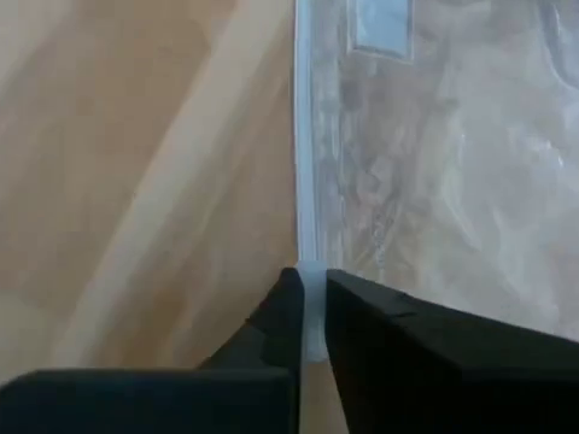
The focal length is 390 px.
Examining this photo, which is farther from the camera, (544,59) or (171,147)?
(544,59)

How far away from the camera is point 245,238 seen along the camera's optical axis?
10.4 centimetres

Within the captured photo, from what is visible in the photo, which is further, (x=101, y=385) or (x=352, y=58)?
(x=352, y=58)

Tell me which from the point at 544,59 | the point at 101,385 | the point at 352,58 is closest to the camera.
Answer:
the point at 101,385

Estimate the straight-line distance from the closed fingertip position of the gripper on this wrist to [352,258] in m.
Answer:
0.01

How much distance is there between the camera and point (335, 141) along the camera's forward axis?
12.0 centimetres

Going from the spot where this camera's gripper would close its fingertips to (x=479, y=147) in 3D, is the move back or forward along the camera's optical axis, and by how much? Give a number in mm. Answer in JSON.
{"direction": "forward", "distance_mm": 26}

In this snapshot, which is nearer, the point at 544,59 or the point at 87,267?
the point at 87,267

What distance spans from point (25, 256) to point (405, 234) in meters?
0.10

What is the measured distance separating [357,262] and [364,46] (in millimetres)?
72

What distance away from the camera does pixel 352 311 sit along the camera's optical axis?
79 millimetres

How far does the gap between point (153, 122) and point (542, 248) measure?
5.14 inches

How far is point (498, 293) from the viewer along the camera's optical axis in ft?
0.41

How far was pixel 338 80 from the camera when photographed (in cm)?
12.5

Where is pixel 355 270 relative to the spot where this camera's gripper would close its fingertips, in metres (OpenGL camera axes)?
(0.013, 0.004, -0.003)

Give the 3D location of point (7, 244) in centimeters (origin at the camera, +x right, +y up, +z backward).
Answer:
(-6.6, -0.6, -8.8)

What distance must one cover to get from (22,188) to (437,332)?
0.318ft

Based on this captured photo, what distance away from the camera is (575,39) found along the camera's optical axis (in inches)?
6.34

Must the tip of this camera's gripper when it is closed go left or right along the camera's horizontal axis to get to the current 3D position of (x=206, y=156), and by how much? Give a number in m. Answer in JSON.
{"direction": "left", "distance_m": 0.028}

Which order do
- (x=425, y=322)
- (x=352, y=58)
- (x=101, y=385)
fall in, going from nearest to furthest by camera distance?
(x=101, y=385)
(x=425, y=322)
(x=352, y=58)

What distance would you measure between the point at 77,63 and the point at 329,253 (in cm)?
8.7

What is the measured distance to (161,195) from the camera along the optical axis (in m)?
0.10

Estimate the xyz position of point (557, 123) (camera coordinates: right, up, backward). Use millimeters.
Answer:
(99, 35, -148)

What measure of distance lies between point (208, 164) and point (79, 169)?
0.108ft

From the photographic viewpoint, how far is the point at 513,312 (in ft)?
0.41

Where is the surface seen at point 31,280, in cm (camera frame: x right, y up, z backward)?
(-6.0, -1.5, -8.8)

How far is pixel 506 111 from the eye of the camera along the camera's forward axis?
0.14m
